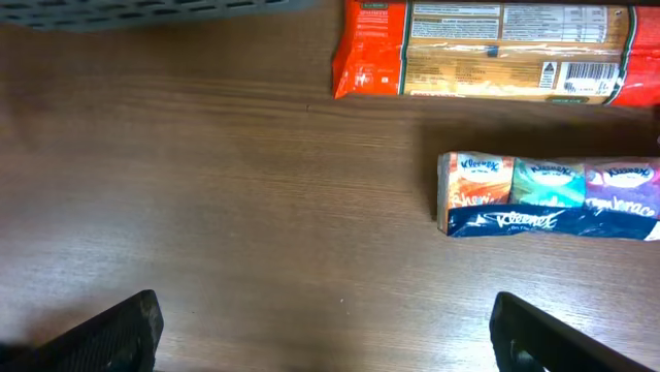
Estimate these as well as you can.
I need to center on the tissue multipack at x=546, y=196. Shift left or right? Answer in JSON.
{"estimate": "right"}
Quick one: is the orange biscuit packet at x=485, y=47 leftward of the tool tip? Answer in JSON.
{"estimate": false}
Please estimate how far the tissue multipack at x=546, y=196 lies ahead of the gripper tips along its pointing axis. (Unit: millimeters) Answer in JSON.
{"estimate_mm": 164}
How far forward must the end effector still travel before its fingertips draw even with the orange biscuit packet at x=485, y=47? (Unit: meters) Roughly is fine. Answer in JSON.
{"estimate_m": 0.25}
